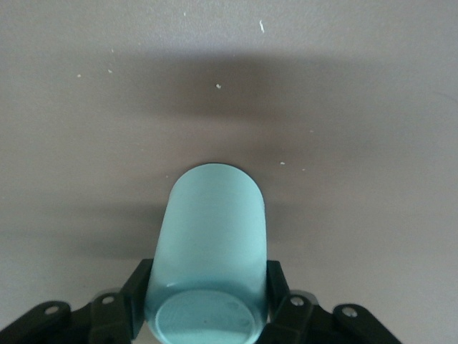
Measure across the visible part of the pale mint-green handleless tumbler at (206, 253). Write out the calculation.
Physical span: about 5.5 cm
Edge pixels: (155, 253), (266, 253)
Apparent span = 266 - 155 = 111 px
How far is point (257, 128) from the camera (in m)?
0.169
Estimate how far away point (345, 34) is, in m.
0.146
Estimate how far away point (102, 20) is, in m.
0.144
